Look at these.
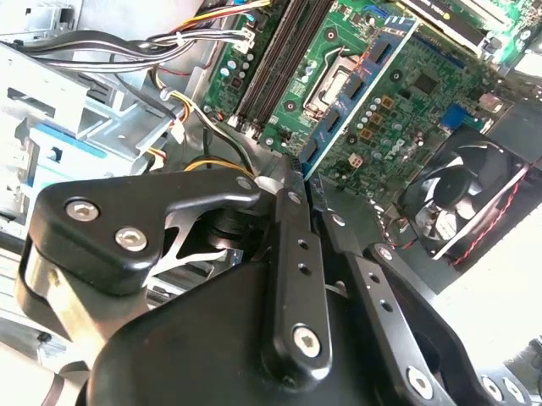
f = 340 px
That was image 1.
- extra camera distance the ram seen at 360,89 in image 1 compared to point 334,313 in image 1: 2.4 in
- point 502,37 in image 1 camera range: 11.9 in
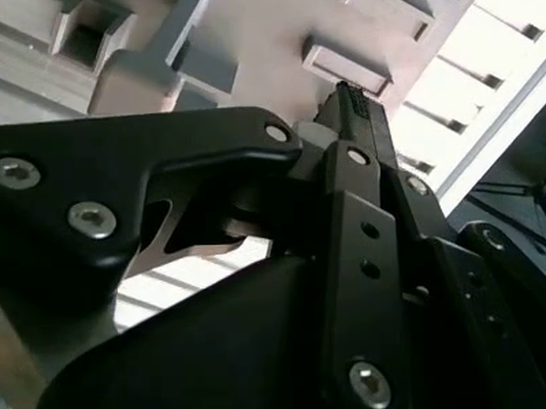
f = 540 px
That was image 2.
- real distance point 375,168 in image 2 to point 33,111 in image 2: 12.8 in
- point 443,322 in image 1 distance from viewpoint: 3.8 in
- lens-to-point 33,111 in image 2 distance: 15.0 in
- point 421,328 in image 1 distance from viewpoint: 3.9 in
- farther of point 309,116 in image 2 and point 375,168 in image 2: point 309,116 in image 2
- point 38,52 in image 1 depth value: 8.6 in
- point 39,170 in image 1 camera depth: 8.4 in
